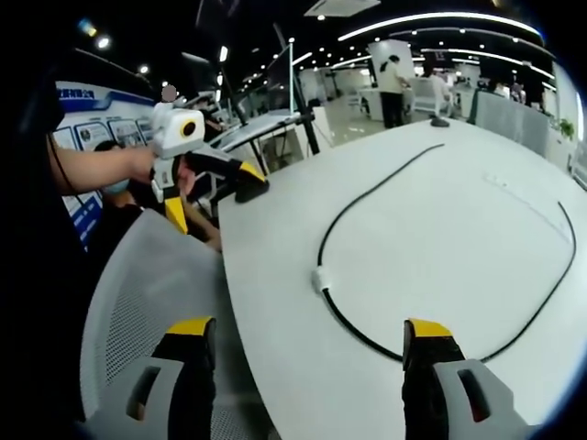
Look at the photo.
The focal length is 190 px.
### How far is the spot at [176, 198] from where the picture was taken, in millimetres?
185 mm

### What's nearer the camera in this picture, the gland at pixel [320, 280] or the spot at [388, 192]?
the gland at pixel [320, 280]

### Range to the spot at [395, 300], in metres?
0.195 m

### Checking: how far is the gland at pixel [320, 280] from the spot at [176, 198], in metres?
0.196 m

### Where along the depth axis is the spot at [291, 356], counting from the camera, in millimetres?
179 mm

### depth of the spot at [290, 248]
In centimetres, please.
31.0 cm

